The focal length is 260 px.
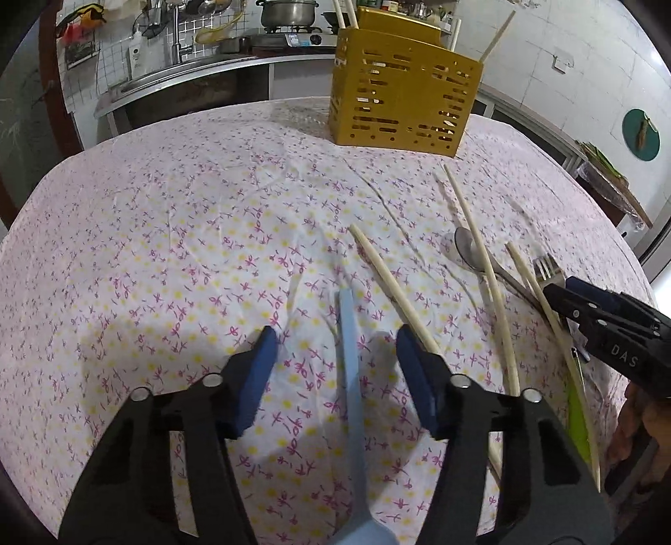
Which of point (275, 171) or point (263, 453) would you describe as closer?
point (263, 453)

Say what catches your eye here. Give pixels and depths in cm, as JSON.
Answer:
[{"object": "yellow slotted utensil holder", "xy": [400, 107], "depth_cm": 22.5}, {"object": "light blue plastic spoon", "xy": [351, 394], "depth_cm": 11.0}, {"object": "pink floral cloth", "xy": [188, 234], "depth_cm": 15.6}, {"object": "long chopstick", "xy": [392, 289], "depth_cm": 14.6}]

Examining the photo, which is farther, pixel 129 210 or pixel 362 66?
pixel 362 66

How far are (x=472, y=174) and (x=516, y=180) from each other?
0.287 ft

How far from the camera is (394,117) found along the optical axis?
0.235 metres

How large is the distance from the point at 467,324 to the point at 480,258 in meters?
0.052

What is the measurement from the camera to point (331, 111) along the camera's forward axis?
264mm

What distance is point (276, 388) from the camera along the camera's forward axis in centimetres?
10.9

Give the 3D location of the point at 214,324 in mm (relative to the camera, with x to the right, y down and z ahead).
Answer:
(-63, 30, 123)

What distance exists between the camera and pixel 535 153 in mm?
382

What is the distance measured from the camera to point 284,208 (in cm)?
17.8

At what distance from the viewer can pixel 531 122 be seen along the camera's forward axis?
832 mm

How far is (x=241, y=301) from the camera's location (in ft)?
0.437

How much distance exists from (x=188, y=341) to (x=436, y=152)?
30.9 centimetres

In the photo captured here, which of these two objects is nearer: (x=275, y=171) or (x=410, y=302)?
(x=410, y=302)

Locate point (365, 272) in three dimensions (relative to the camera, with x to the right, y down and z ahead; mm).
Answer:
(18, 3, 153)

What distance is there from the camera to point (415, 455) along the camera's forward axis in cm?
9.3

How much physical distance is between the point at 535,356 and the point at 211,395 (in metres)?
0.183
